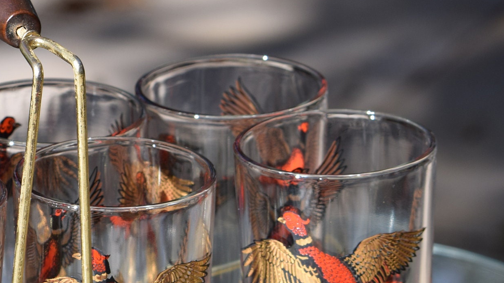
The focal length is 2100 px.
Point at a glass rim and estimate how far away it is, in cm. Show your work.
Location: (340, 177)
Opposite edges: (233, 153), (435, 140)
Size in the image = √((435 − 233)² + (153 − 140)²) = 202 px
Real size ≈ 6.7 cm
Distance = focal length × real size ÷ size in the image = 2100 × 6.7 ÷ 202 = 69.7 cm
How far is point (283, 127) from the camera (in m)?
0.729
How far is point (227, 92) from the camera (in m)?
0.784
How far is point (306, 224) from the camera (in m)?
0.693
